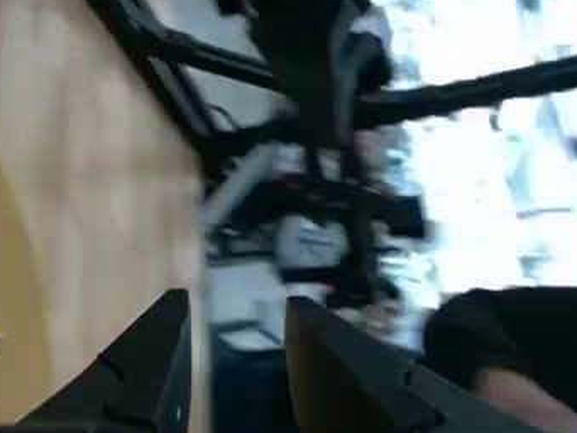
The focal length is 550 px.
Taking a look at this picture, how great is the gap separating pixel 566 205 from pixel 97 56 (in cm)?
389.1

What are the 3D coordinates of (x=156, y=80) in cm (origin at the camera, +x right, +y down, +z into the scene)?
(-14.1, -14.5, 57.1)

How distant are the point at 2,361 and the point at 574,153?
4.12 meters

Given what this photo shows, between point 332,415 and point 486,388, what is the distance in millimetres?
604

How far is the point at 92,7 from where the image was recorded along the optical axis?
0.46 m

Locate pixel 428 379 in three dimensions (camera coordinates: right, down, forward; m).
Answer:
(0.018, 0.021, 0.075)

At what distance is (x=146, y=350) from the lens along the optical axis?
0.08 m

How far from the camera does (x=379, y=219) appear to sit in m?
0.89

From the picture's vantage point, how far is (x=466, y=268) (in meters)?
3.96

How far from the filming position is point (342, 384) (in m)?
0.08

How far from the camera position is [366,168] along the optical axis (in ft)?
3.00

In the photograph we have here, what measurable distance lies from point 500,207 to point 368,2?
386.0cm

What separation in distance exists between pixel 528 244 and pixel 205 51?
3715 millimetres

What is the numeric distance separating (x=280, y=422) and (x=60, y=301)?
1.252 ft

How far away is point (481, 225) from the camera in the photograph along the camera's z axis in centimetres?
397.0

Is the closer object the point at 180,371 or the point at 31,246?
the point at 180,371

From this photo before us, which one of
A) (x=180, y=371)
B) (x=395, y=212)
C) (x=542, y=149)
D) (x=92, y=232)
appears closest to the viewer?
(x=180, y=371)

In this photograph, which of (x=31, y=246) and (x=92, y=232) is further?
(x=92, y=232)

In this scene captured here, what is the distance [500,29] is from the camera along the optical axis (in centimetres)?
417.4

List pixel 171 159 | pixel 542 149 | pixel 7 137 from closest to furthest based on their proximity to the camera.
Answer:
pixel 7 137 < pixel 171 159 < pixel 542 149

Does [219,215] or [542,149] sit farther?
[542,149]

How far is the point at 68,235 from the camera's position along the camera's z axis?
36.8 cm

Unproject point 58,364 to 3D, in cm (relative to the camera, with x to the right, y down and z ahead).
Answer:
(-14.6, 9.5, 33.0)
